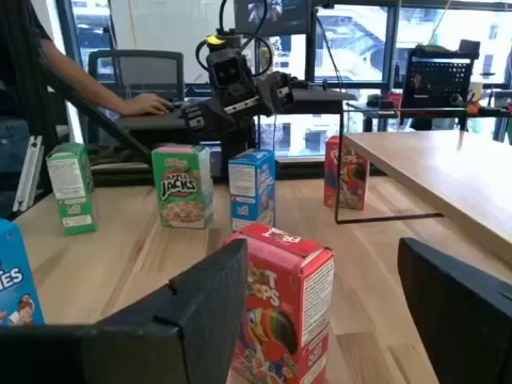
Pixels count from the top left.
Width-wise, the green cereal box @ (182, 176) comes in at 3 inches.
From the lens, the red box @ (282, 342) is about 10 inches away.
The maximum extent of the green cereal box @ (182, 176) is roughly 5 inches.
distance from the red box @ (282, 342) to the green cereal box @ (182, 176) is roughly 13 inches
